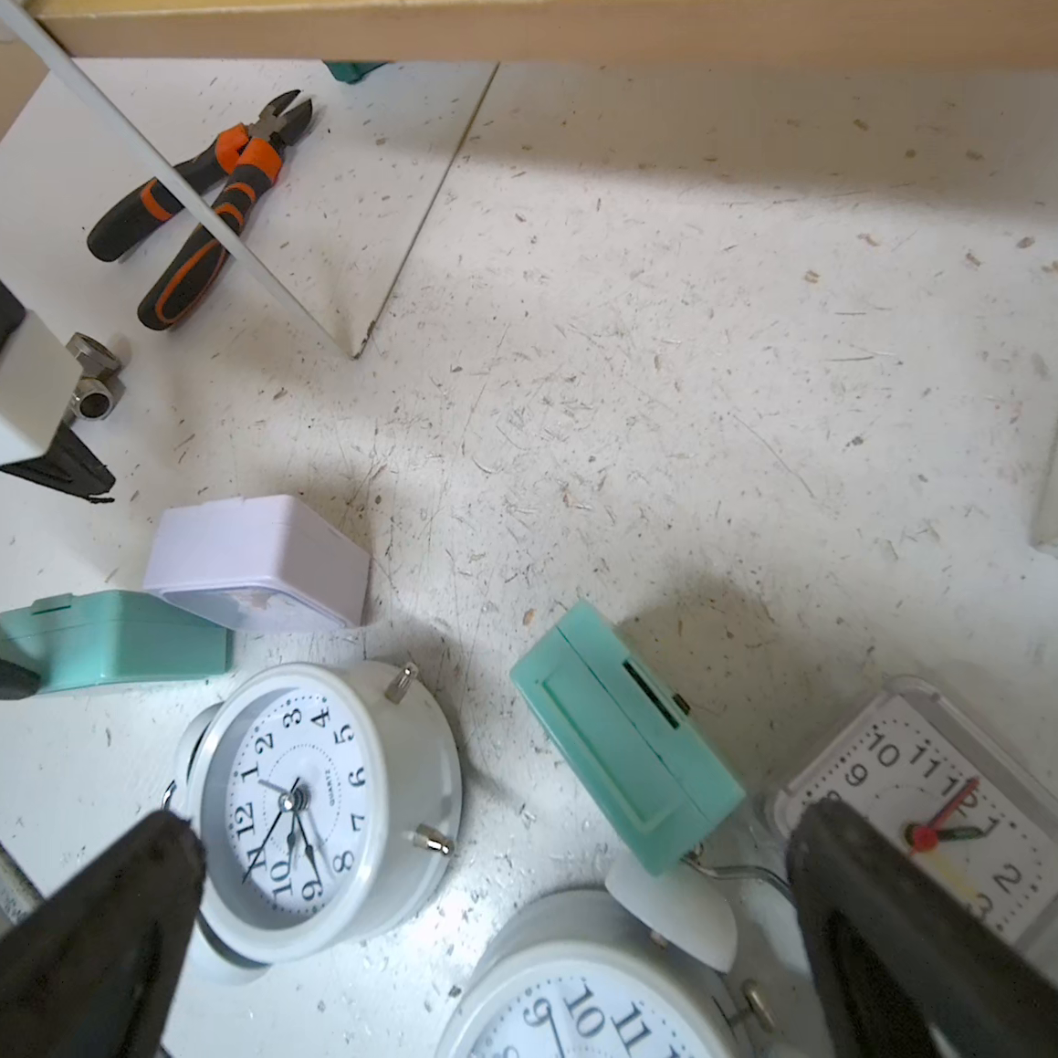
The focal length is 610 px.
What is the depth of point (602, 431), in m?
0.252
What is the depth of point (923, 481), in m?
0.210
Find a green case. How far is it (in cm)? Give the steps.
Location: (643, 759)
Opposite edges: (574, 770), (677, 697)
Apparent size = sqrt((677 - 574)^2 + (770 - 697)^2) = 126 px
Actual size: about 3.3 cm
Depth = focal length * actual size / apparent size = 610 * 3.3 / 126 = 16.0 cm
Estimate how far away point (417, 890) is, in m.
0.203
